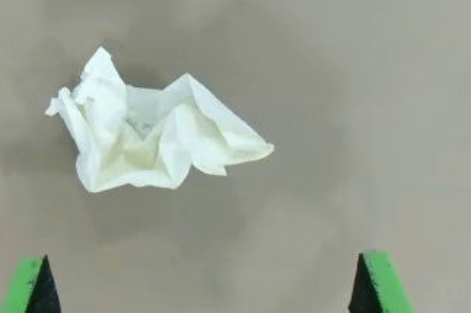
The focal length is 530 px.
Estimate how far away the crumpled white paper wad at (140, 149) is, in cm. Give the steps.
Physical size ~ 6.0 cm
Endpoints: (104, 191), (199, 83)
Apparent size = sqrt((199 - 104)**2 + (191 - 83)**2) = 144 px
Distance from the camera = focal length * physical size / apparent size = 530 * 6.0 / 144 = 22.1 cm
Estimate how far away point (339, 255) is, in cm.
25.5
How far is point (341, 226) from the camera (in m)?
0.252
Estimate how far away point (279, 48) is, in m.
0.230
